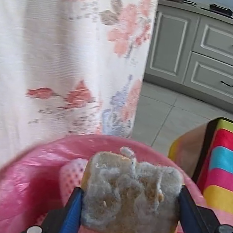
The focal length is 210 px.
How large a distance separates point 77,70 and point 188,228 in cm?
21.4

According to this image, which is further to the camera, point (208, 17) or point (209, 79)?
point (209, 79)

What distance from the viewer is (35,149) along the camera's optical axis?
0.251m

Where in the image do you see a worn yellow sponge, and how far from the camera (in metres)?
[132,202], 0.106 metres

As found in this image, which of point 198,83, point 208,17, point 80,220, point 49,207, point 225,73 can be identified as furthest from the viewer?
point 198,83

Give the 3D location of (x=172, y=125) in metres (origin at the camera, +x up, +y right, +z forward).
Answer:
(-0.063, 0.403, 1.439)

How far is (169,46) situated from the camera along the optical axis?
1.617m

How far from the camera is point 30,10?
0.585 ft

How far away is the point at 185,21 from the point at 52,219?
1.681m

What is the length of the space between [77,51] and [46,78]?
1.91 inches

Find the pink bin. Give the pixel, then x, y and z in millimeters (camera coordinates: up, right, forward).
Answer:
[25, 188], at (-88, -118, 233)

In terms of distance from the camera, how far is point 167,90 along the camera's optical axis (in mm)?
1847

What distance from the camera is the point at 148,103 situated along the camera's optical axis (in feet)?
5.418

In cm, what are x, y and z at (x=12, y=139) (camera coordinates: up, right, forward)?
(-2.5, -12.9, 23.0)

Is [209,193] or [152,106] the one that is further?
[152,106]

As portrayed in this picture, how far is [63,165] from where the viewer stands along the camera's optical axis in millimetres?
278

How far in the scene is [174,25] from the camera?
1.506 metres

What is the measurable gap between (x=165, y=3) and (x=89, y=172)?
167.5 centimetres

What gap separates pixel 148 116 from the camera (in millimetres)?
1504
